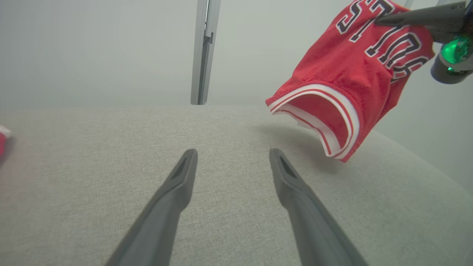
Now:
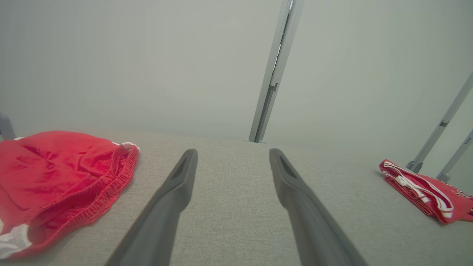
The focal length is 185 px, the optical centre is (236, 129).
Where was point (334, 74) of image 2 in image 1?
[274, 20]
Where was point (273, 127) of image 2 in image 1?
[216, 85]
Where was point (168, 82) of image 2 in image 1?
[65, 39]
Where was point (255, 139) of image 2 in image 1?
[199, 101]
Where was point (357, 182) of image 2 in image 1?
[300, 130]
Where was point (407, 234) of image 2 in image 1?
[349, 175]
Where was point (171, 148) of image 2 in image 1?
[68, 124]
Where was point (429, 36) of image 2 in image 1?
out of view
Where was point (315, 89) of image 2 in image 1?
[256, 38]
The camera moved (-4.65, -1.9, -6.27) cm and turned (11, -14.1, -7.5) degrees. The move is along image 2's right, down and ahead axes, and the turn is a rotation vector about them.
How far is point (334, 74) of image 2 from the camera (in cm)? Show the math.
Same point in image 1: (274, 20)
Lens distortion: small
Corrected for the turn = (274, 20) rotated by (-11, 14.1, 7.5) degrees = (331, 65)
Disparity in y = 65 - 74 = -9 px, too small to triangulate
Depth by eye ~ 75.1 cm
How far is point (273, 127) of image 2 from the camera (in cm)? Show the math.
Same point in image 1: (216, 85)
Lens distortion: small
Corrected for the turn = (216, 85) rotated by (-11, 14.1, 7.5) degrees = (265, 122)
Disparity in x = 265 - 273 = -8 px, too small to triangulate
Depth by eye ~ 81.8 cm
